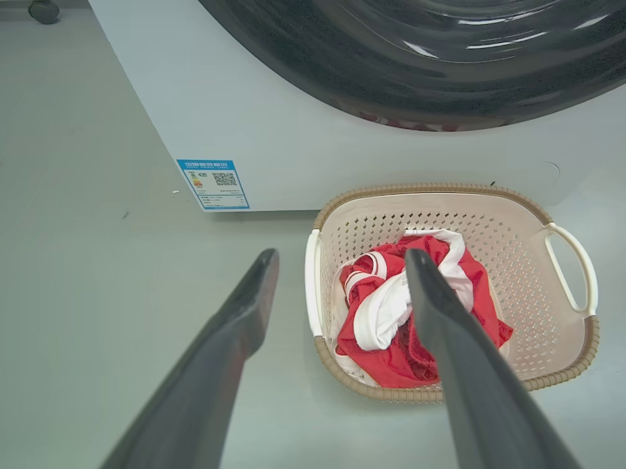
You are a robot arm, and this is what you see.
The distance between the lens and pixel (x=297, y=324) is 45 cm.
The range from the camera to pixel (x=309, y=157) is 40 cm.
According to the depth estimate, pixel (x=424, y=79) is 28 cm from the camera.
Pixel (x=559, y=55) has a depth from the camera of 26 cm.
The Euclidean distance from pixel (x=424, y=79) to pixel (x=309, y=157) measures 17 cm.
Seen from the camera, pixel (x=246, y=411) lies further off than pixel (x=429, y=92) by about 11 cm.
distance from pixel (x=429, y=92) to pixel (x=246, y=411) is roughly 42 cm
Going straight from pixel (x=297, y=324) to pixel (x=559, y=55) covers 42 cm.
